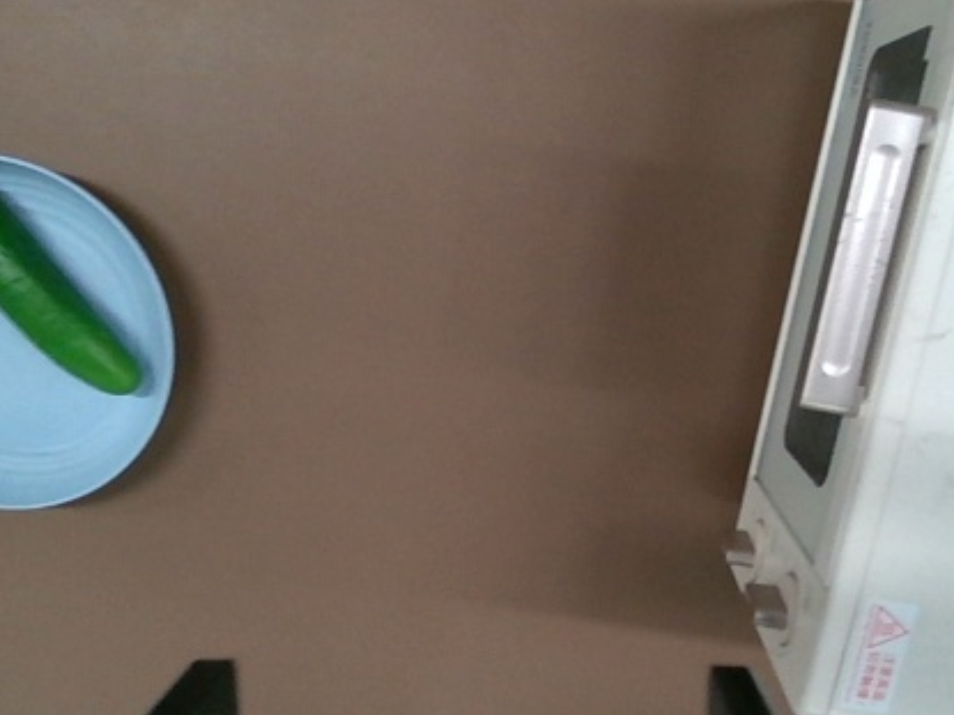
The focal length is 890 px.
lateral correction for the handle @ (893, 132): right
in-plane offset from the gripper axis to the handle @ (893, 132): 6.0 inches right, 4.9 inches up
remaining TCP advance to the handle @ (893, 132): 9.0 inches
